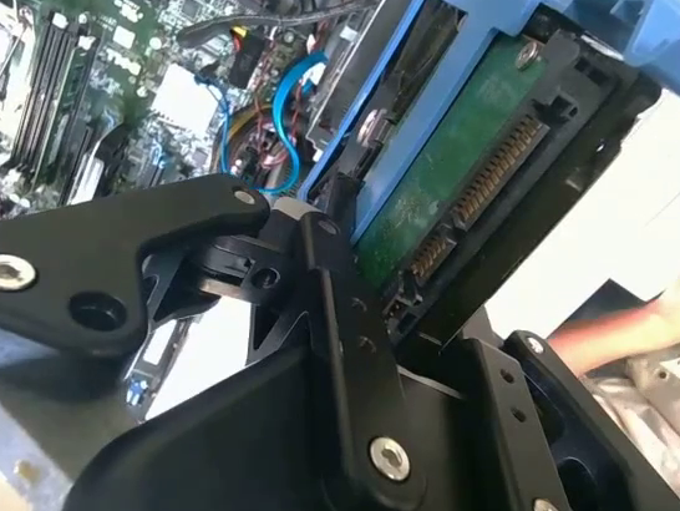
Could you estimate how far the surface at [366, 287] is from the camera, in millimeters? 98mm
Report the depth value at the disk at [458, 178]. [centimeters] 10.1cm
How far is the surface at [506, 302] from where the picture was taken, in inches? 20.5in
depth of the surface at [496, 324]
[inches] 21.3in
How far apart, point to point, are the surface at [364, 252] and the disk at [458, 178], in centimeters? 3.5cm
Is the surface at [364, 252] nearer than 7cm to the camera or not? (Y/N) N
